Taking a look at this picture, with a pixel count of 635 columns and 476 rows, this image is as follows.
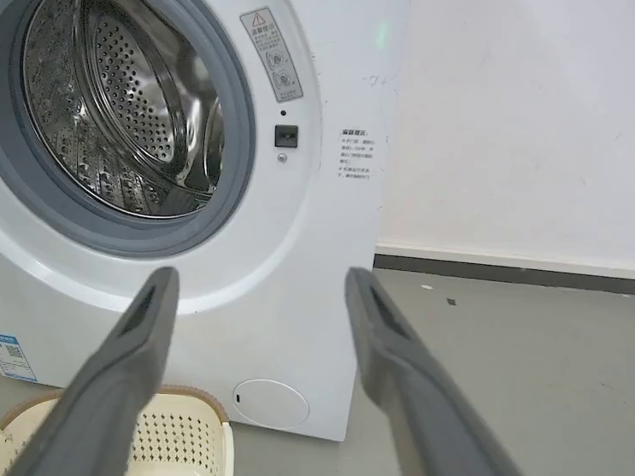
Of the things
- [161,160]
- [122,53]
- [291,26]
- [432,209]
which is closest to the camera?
[291,26]

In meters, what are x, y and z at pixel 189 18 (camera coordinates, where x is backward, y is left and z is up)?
(-0.364, 0.113, 0.196)

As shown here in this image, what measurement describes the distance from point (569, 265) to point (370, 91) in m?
0.832

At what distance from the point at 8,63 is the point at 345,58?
385mm

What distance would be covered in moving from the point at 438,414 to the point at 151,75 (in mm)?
816

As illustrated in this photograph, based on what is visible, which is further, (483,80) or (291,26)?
(483,80)

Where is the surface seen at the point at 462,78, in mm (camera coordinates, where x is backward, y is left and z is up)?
(-835, -267, 297)

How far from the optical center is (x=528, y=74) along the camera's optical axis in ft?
2.702

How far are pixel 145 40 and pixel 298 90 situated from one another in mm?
486

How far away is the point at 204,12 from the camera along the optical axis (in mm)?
366

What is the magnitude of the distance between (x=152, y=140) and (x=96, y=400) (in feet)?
2.690

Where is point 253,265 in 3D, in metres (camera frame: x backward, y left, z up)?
(-0.493, 0.077, -0.033)

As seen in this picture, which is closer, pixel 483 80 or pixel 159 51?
pixel 159 51

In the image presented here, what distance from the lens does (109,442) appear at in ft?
0.202

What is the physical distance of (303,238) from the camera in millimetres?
450

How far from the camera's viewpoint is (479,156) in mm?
903

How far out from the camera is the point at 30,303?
54.9 centimetres

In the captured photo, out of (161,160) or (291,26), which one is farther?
(161,160)

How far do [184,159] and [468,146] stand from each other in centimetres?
57.6

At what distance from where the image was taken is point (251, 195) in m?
0.450

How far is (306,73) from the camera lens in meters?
0.382

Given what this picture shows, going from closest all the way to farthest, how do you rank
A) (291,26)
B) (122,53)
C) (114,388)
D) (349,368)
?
(114,388)
(291,26)
(349,368)
(122,53)

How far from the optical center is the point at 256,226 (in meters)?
0.468
